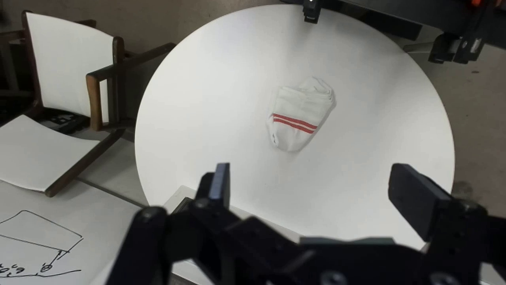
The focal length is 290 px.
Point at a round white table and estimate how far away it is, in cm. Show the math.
Location: (221, 98)
Edge pixels: (146, 87), (454, 159)
Size in the image = √((454 − 146)² + (159 − 87)²) = 316 px
Real size ≈ 90.7 cm
Depth = focal length × real size / size in the image = 290 × 90.7 / 316 = 83.2 cm
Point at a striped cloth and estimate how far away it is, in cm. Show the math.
Location: (300, 107)
Edge pixels: (274, 145), (319, 79)
Size in the image = √((319 − 274)² + (145 − 79)²) = 80 px
Real size ≈ 22.3 cm
Depth = focal length × real size / size in the image = 290 × 22.3 / 80 = 80.8 cm
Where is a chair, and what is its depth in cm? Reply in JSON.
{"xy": [71, 67], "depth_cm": 137.5}
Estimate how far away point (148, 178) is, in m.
1.001
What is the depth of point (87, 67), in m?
1.357
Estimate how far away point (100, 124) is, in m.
1.228
